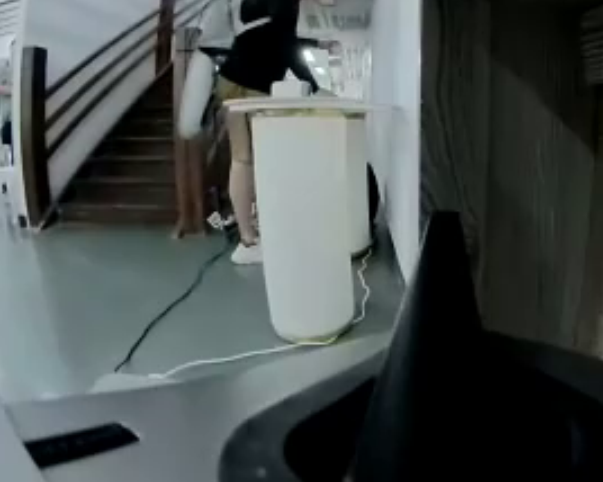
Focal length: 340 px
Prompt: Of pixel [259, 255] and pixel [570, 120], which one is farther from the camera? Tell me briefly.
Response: Measured from the camera, the farther of pixel [570, 120] and pixel [259, 255] is pixel [259, 255].

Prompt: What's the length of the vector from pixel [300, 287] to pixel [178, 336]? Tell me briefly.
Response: Pixel [300, 287] and pixel [178, 336] sit about 52.0 centimeters from each other.

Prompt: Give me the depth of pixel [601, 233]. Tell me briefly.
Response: The range from the camera to pixel [601, 233] is 17.5 centimeters.

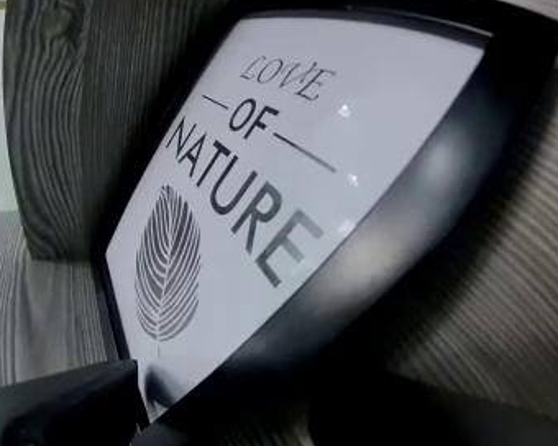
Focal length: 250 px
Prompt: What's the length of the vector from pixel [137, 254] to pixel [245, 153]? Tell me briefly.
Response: Pixel [137, 254] and pixel [245, 153] sit about 8.4 centimeters from each other.

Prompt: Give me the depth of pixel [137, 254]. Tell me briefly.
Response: The range from the camera to pixel [137, 254] is 12.0 centimeters.

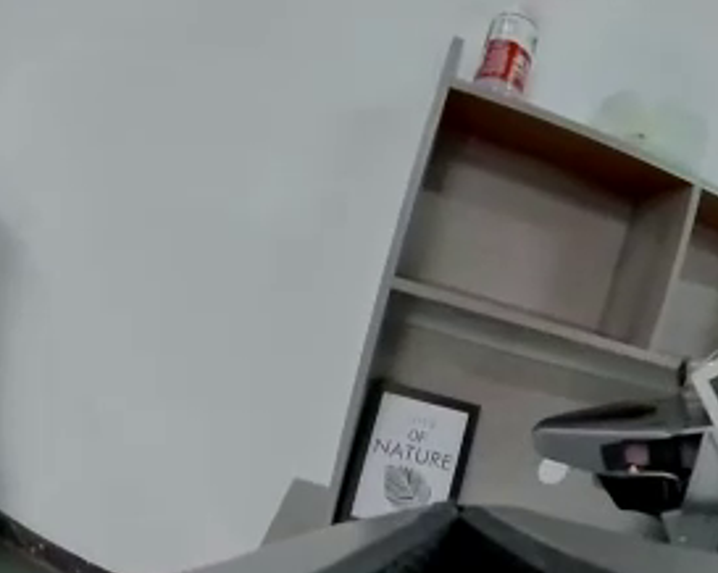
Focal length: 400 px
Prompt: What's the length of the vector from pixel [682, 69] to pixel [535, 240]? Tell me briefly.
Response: Pixel [682, 69] and pixel [535, 240] sit about 38.8 centimeters from each other.

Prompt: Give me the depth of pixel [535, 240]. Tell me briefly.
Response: The range from the camera to pixel [535, 240] is 51.0 centimeters.

